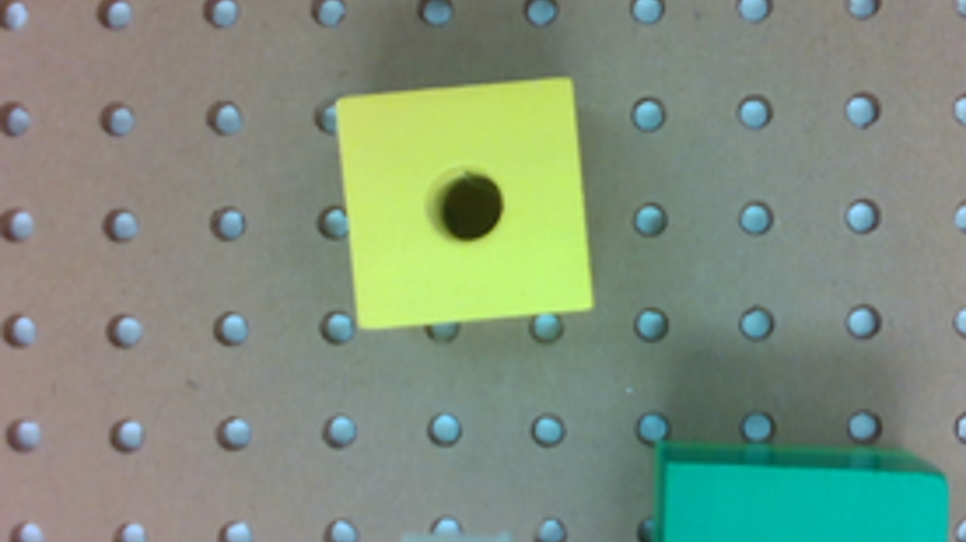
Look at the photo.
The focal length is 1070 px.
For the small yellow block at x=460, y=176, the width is 4.9 cm.
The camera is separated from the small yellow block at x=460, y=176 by 23.7 cm.
